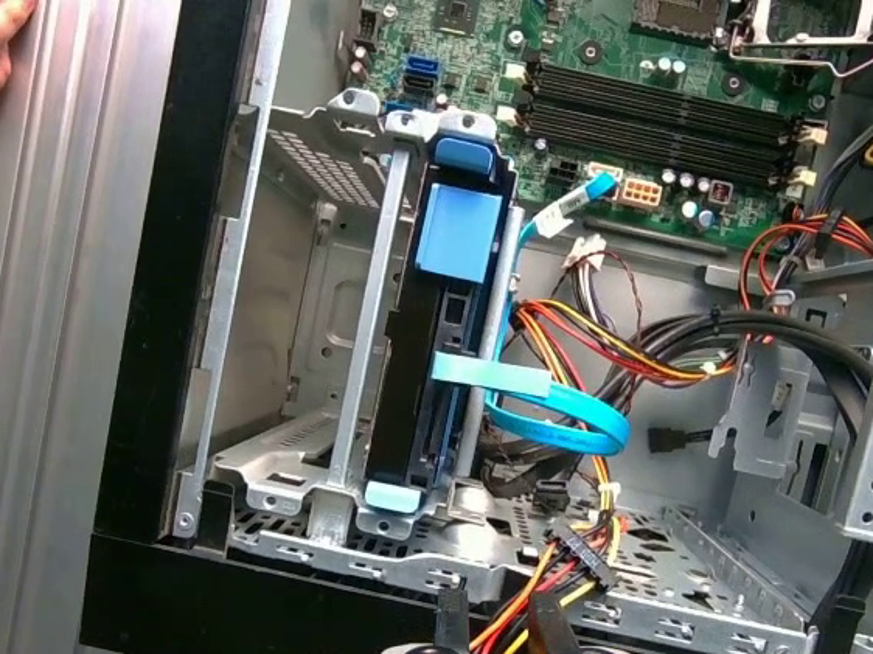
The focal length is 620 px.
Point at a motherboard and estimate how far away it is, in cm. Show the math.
Location: (625, 89)
Endpoints: (351, 63), (818, 140)
Size in the image = √((818 − 351)² + (140 − 63)²) = 473 px
Actual size ≈ 23.1 cm
Distance from the camera = focal length × actual size ÷ size in the image = 620 × 23.1 ÷ 473 = 30.3 cm
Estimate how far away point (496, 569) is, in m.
0.179
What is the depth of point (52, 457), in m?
0.356
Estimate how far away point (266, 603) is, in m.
0.176
